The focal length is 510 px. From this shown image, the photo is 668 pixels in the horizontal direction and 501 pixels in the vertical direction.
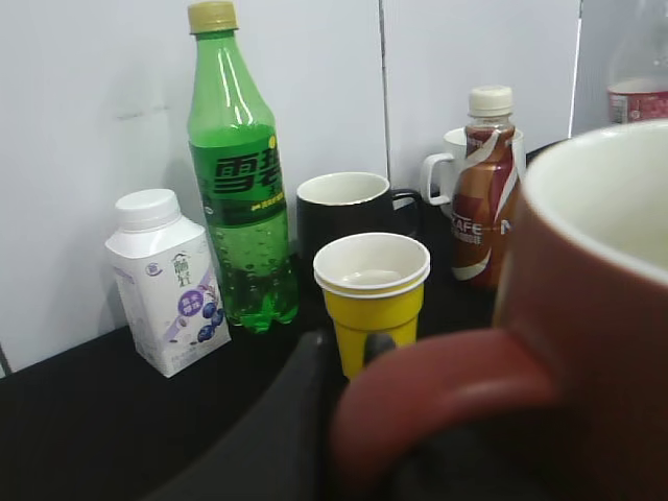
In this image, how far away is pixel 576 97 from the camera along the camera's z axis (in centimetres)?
84.1

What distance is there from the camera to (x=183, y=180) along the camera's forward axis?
433 mm

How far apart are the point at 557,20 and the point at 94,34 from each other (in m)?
0.644

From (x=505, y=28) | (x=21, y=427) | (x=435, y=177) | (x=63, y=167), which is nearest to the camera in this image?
(x=21, y=427)

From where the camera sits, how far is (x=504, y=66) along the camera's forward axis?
2.259ft

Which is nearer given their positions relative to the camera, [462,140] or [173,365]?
[173,365]

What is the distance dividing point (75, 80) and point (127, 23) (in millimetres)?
57

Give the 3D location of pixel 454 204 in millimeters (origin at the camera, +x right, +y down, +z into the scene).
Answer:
(100, -24, 425)

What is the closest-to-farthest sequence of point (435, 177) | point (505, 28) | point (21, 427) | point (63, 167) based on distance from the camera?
point (21, 427) < point (63, 167) < point (435, 177) < point (505, 28)

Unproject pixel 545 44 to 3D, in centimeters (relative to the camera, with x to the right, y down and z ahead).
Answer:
(30.2, -27.0, 74.2)

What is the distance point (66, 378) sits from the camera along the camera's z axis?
36.9 cm

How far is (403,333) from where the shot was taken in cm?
31.6

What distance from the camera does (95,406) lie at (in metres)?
0.340

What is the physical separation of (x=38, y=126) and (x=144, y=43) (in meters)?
0.098

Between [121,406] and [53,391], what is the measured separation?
0.188ft

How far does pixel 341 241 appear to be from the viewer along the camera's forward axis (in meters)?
0.348

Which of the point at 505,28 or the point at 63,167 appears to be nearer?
the point at 63,167

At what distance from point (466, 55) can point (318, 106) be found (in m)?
0.234

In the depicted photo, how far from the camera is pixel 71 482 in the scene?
285 millimetres

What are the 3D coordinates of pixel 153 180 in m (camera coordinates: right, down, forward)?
(-0.146, -0.043, 0.417)

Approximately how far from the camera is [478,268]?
1.382ft

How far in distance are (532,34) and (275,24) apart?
16.70 inches
